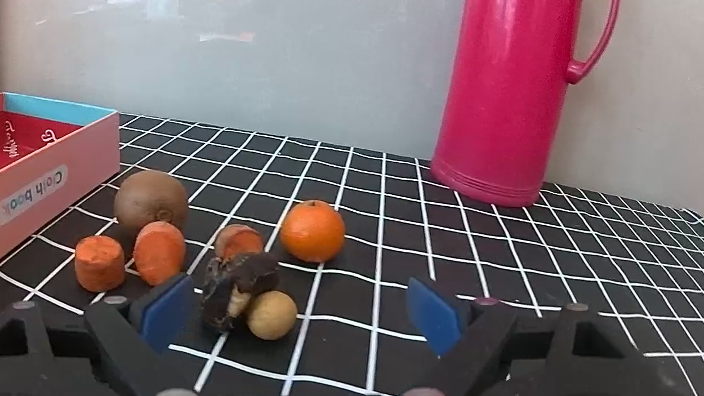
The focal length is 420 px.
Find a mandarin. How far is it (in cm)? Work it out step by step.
Position in the image: (312, 231)
Edge pixels: (287, 214), (340, 250)
Size in pixels = √((340 - 287)² + (250 - 214)²) = 64 px
Physical size ≈ 4.1 cm
Depth = focal length × physical size / size in pixels = 420 × 4.1 / 64 = 26.9 cm
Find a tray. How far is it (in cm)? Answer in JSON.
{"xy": [1, 215], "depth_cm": 21.5}
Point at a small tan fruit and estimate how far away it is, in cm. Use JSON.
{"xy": [273, 315], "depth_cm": 19.7}
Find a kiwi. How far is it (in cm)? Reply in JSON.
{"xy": [151, 199], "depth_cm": 24.9}
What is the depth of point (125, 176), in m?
0.355
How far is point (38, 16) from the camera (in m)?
0.538
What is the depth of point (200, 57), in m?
0.523
